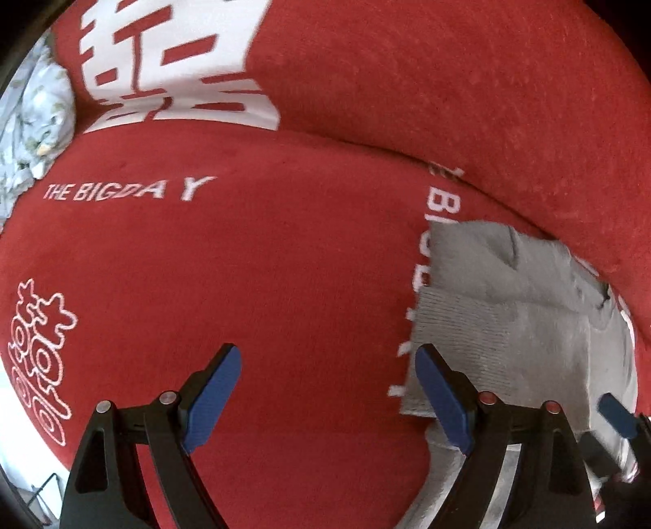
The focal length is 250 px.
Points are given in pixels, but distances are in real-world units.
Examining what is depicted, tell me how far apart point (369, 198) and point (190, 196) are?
0.527 feet

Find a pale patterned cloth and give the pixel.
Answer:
(32, 113)

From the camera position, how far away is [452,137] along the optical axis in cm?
17.1

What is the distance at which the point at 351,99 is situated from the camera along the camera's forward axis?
0.178 m

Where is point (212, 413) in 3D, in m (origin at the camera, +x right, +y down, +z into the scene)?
(-0.043, 0.052, 0.077)

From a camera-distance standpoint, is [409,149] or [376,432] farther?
[409,149]

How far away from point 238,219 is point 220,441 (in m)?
0.169

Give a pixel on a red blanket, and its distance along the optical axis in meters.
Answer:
(264, 264), 0.179 meters

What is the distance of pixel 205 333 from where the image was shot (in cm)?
16.0

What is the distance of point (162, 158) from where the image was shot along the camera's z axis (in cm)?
20.5

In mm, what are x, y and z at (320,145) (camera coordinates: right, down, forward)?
(-6, -133, 229)

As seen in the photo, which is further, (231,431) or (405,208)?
(405,208)

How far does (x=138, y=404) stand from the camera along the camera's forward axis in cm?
13.8

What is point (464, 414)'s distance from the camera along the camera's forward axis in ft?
0.209

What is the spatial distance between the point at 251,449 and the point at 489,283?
0.709 ft

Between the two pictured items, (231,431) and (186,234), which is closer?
(231,431)

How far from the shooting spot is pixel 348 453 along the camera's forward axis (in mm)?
132

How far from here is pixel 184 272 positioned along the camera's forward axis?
0.573ft

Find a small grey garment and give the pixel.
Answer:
(509,309)

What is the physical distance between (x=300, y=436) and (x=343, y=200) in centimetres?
18.1
